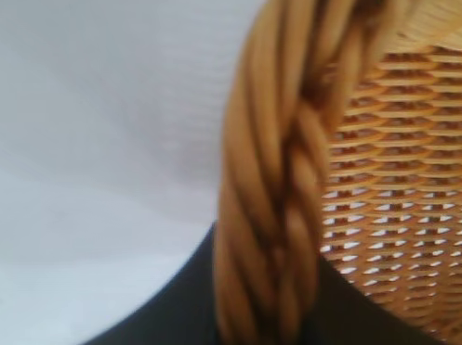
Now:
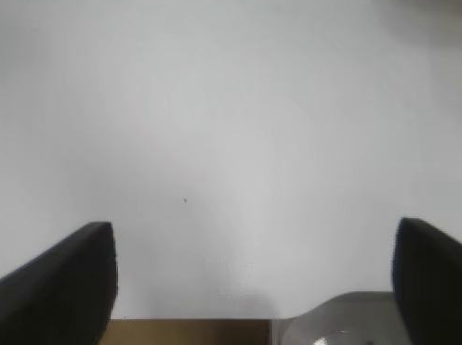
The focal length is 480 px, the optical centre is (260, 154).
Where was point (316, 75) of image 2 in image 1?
out of view
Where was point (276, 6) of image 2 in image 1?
out of view
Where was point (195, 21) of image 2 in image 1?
out of view
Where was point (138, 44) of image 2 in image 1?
out of view
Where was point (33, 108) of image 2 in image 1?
out of view
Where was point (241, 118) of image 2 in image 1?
out of view
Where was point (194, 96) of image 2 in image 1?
out of view
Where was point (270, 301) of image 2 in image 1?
out of view
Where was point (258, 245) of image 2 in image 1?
out of view
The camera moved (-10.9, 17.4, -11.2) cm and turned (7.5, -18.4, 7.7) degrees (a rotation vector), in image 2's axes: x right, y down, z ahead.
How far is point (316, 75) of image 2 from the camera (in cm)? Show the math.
Same point in image 1: out of view, so can't triangulate
Estimated depth ≈ 33.9 cm
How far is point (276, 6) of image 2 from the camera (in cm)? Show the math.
Same point in image 1: out of view, so can't triangulate
Estimated depth ≈ 33.1 cm
